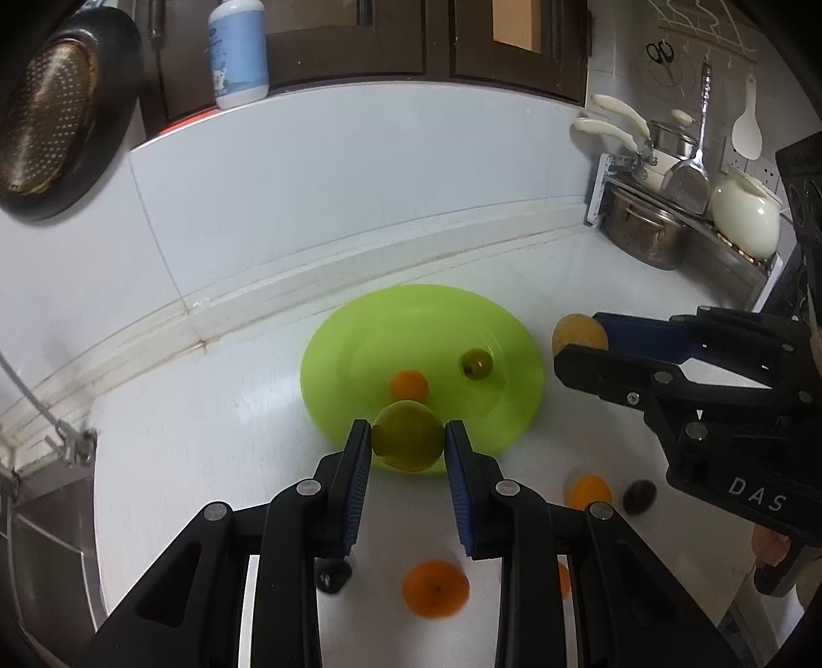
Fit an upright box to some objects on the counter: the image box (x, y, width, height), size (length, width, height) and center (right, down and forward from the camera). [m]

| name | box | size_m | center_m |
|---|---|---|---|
| black round fruit | [622, 479, 35, 36] | [0.026, 0.023, 0.026] | [0.177, 0.126, 0.174] |

